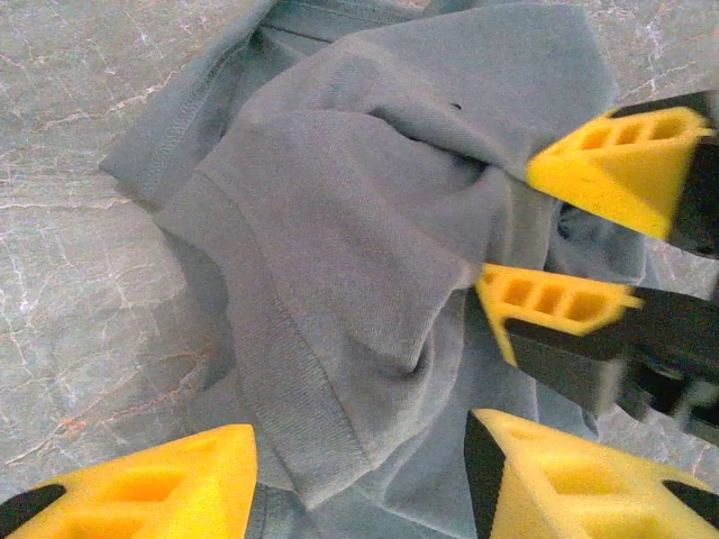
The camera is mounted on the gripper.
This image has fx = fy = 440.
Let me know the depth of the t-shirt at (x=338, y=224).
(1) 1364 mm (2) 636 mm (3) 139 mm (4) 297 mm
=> (3)
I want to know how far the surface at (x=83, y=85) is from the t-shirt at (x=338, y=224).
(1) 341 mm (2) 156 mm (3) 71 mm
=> (2)
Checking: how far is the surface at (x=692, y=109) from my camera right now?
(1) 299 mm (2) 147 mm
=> (2)
